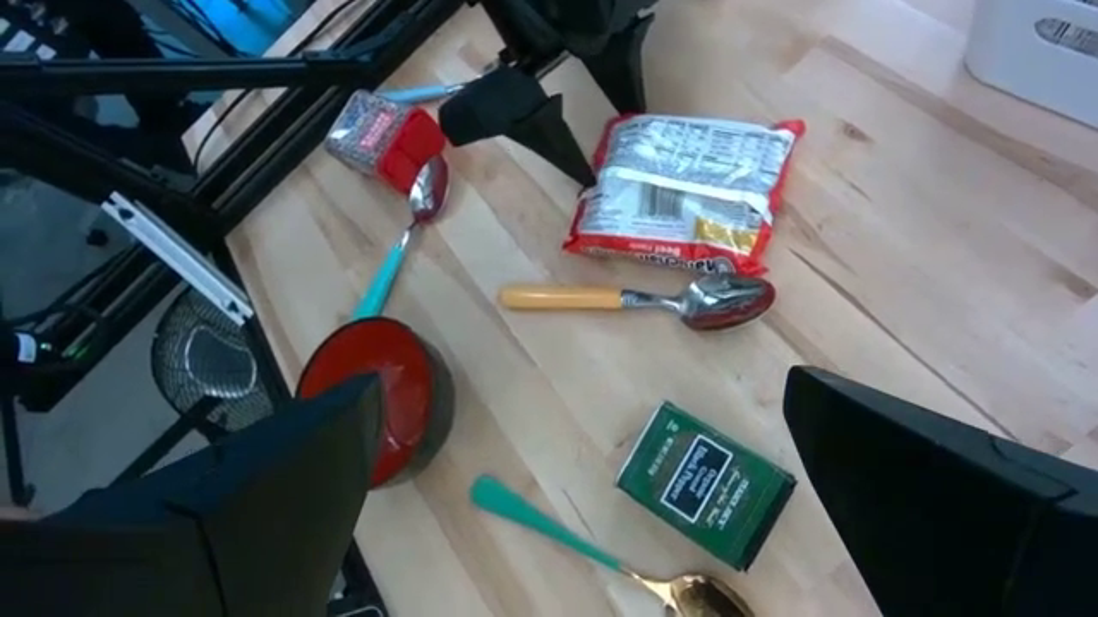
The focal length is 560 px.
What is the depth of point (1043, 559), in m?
0.06
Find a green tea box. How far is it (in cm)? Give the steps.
Position in the image: (707, 485)
Opposite edges: (635, 444), (771, 526)
Size in pixels = √((771 - 635)² + (526 - 444)²) = 159 px
Physical size ≈ 8.1 cm
Depth = focal length · physical size / size in pixels = 560 · 8.1 / 159 = 28.5 cm
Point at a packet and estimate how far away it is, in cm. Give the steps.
Position in the image: (676, 208)
Opposite edges: (600, 174), (780, 200)
Size in pixels = √((780 - 600)² + (200 - 174)²) = 182 px
Physical size ≈ 11.5 cm
Depth = focal length · physical size / size in pixels = 560 · 11.5 / 182 = 35.4 cm
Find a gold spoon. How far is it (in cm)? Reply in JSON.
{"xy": [695, 593], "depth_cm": 30.1}
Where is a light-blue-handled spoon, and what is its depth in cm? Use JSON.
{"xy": [433, 179], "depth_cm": 46.5}
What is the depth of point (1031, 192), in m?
0.31
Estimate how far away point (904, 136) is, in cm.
34.6
